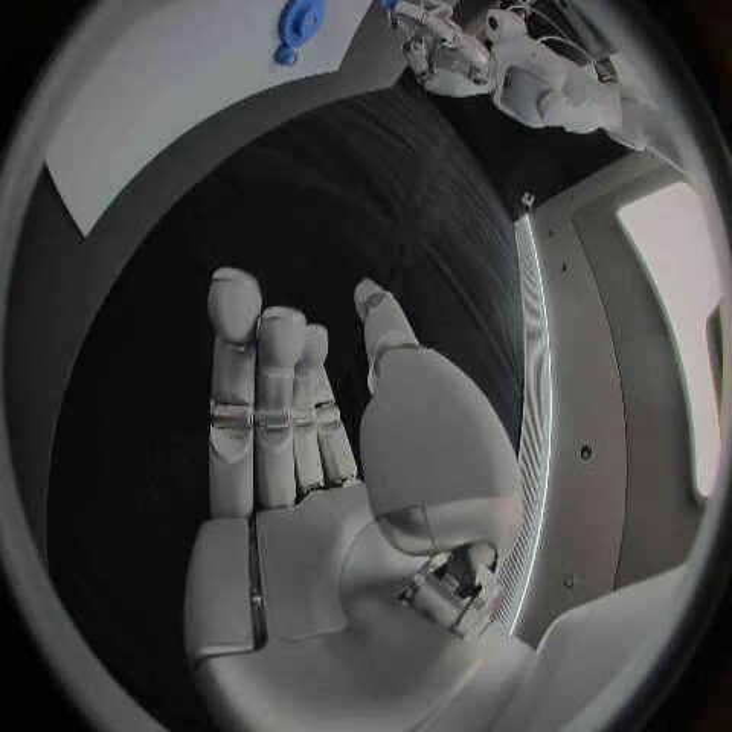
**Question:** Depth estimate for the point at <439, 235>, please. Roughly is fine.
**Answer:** That's 40 inches.

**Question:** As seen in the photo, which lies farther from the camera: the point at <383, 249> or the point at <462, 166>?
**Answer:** The point at <462, 166>, by depth.

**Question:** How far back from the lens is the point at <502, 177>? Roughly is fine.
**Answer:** 68 inches.

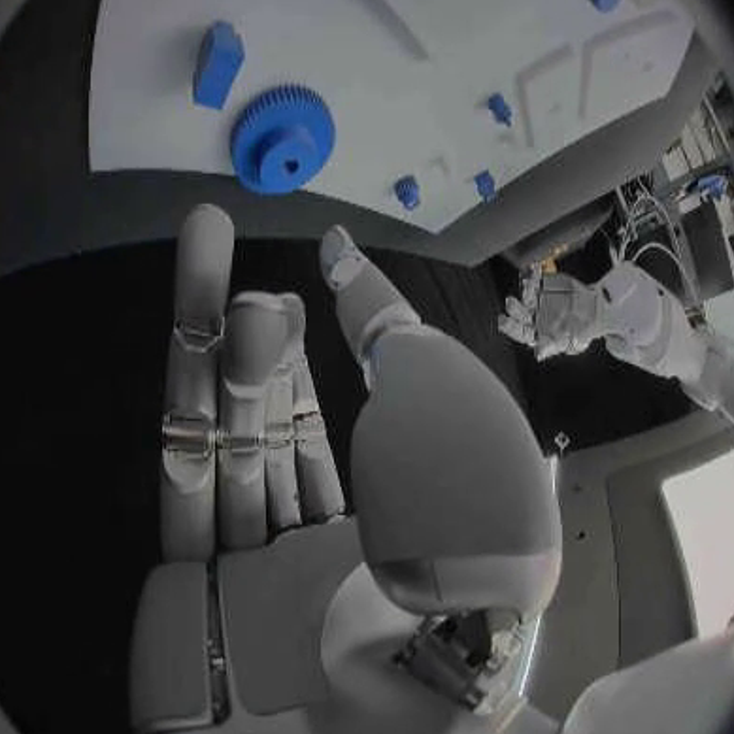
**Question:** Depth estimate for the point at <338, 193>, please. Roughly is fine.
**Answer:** That's 8 inches.

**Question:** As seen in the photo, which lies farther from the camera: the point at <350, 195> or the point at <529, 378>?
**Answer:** The point at <529, 378>, by depth.

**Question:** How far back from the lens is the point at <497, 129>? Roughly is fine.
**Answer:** 7 inches.

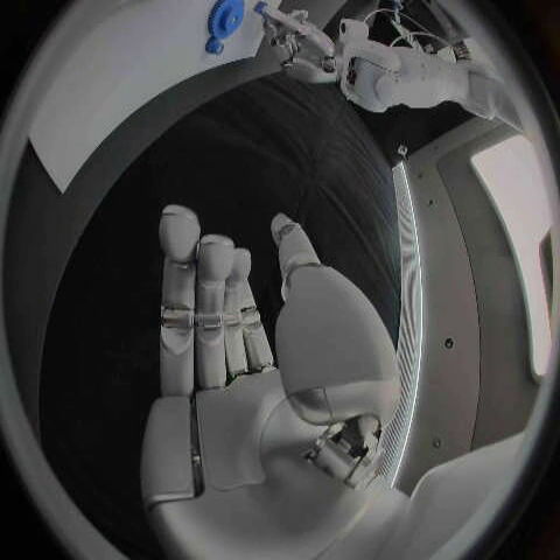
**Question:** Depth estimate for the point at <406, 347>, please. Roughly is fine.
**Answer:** That's 41 inches.

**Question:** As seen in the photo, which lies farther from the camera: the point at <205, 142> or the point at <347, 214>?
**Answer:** The point at <347, 214>, by depth.

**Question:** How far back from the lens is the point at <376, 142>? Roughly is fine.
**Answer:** 71 inches.

